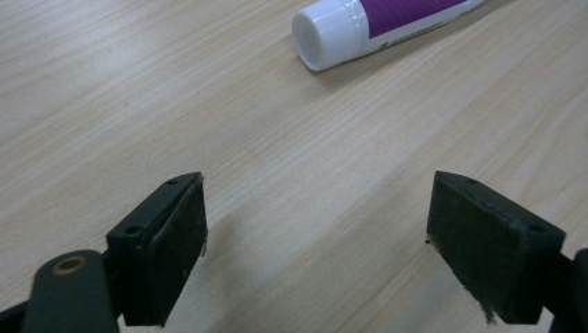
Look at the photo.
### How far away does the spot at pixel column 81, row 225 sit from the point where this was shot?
That's 11.5 cm.

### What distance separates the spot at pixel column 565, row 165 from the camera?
12.7 cm.

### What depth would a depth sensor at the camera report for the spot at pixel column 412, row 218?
11.7 cm from the camera.

